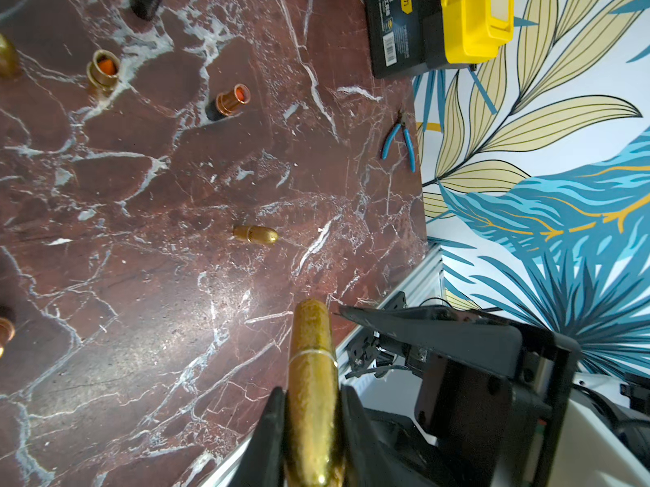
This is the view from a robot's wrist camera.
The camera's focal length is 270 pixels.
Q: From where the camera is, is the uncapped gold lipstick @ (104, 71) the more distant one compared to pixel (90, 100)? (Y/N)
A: N
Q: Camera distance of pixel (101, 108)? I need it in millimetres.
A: 227 mm
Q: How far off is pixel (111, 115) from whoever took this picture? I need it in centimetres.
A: 23.2 cm
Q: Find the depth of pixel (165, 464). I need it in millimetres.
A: 288 mm
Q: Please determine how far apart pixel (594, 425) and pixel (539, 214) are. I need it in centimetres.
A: 58.2 cm
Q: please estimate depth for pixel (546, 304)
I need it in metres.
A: 0.644 m
